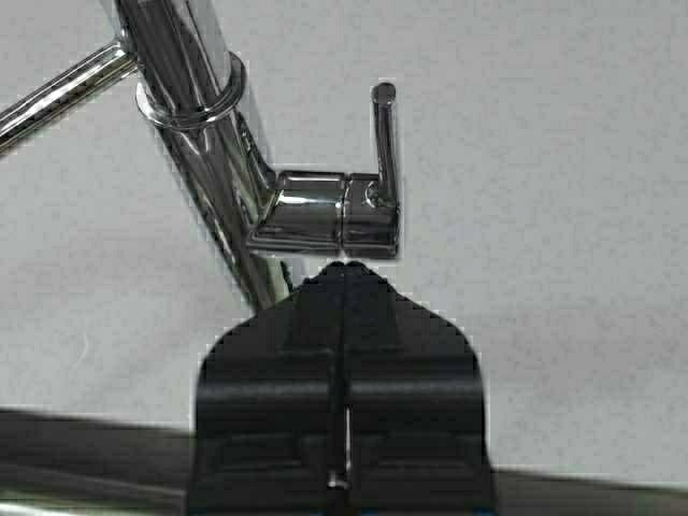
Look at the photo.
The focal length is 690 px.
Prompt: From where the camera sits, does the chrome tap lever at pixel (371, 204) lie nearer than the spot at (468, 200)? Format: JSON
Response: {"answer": true}

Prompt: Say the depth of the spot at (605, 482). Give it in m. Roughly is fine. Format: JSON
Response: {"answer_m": 0.22}

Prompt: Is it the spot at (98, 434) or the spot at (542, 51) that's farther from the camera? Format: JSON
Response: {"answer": "spot at (542, 51)"}

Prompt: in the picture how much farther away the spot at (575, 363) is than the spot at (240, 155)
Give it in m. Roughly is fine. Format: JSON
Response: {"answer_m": 0.10}

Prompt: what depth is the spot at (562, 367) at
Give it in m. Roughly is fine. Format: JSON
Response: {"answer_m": 0.24}

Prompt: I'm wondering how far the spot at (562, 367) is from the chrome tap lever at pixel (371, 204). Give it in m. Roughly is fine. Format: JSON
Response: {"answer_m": 0.12}

